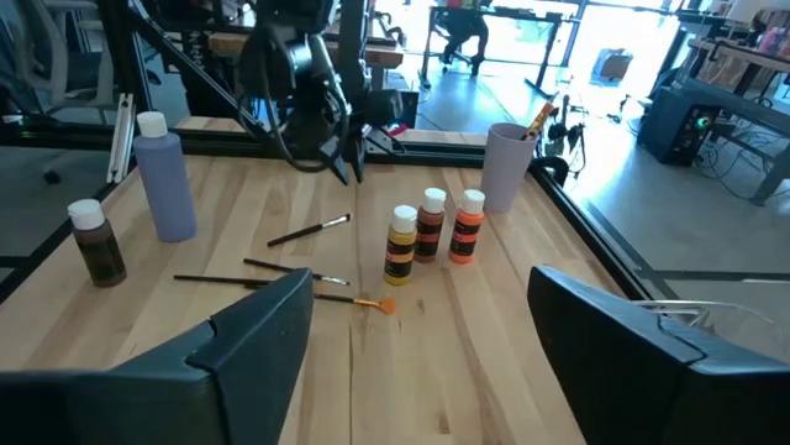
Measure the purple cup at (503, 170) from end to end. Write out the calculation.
Real size ≈ 14.1 cm
Endpoints: (492, 210), (516, 125)
Apparent size = √((516 − 492)² + (210 − 125)²) = 88 px
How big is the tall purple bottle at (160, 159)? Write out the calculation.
Real size ≈ 16.4 cm
Endpoints: (149, 111), (179, 240)
Apparent size = √((179 − 149)² + (240 − 111)²) = 132 px
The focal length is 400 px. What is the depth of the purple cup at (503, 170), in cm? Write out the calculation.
Depth = focal length × real size / apparent size = 400 × 14.1 / 88 = 64.1 cm
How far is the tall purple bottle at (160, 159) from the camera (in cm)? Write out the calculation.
Depth = focal length × real size / apparent size = 400 × 16.4 / 132 = 49.7 cm
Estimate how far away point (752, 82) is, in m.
3.244
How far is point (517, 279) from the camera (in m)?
0.526
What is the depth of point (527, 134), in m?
0.610
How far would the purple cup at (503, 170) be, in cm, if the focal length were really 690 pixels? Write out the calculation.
Depth = focal length × real size / apparent size = 690 × 14.1 / 88 = 110.6 cm
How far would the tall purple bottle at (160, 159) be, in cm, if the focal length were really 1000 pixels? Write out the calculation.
Depth = focal length × real size / apparent size = 1000 × 16.4 / 132 = 124.2 cm
